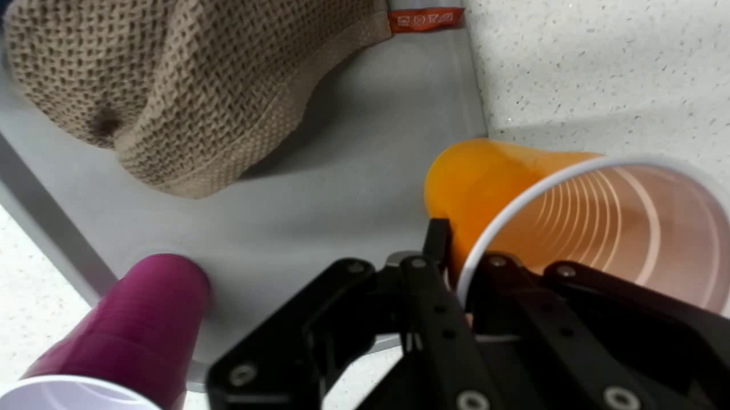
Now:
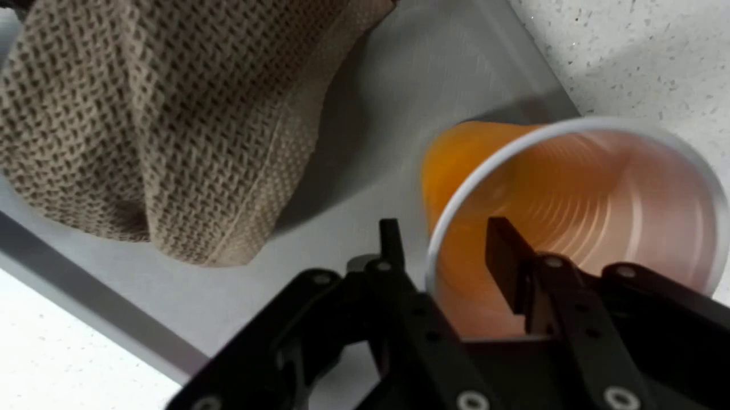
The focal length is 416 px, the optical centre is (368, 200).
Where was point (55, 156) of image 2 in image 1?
[70, 51]
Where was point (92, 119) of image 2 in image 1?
[121, 36]
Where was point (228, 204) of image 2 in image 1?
[210, 147]
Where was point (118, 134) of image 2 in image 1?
[137, 55]
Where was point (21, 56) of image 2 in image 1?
out of view
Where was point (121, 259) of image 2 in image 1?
[58, 152]
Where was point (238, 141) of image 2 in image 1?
[239, 101]
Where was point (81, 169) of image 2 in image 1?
[89, 71]
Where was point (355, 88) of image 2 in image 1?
[335, 86]
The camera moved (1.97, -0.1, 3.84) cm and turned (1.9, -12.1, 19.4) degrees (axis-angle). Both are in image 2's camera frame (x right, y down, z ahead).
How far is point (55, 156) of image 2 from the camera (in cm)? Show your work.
In image 1: (70, 51)
Lens distortion: small
Without the rotation = (70, 51) rotated by (-1.9, 12.1, -19.4) degrees = (162, 163)
Parallax in x = 162 − 55 = 107 px
Pixels from centre = 162 − 368 = -206 px
Depth = (focal length × move right − pixels from centre × move ahead) / parallax = (416 × 1.97 − (-206) × 3.84) / 107 = (819.52 − (-791.04)) / 107 = 1610.56 / 107 = 15.1 cm
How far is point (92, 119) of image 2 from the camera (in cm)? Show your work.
In image 1: (121, 36)
Lens distortion: small
Without the rotation = (121, 36) rotated by (-1.9, 12.1, -19.4) degrees = (196, 134)
Parallax in x = 196 − 92 = 104 px
Pixels from centre = 196 − 368 = -172 px
Depth = (focal length × move right − pixels from centre × move ahead) / parallax = (416 × 1.97 − (-172) × 3.84) / 104 = (819.52 − (-660.48)) / 104 = 1480 / 104 = 14.2 cm
